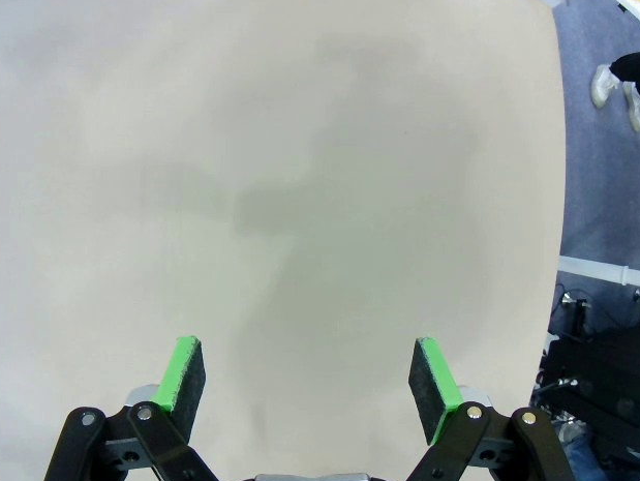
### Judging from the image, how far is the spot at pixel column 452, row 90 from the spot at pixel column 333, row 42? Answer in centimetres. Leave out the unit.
10.8

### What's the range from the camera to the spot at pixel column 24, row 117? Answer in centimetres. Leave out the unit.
22.9

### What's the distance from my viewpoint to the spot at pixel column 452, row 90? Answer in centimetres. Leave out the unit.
29.0

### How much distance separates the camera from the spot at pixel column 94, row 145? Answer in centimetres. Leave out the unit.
24.3

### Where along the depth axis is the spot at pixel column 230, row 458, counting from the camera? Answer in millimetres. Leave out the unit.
276

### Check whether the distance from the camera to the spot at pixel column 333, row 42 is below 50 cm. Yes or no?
Yes.

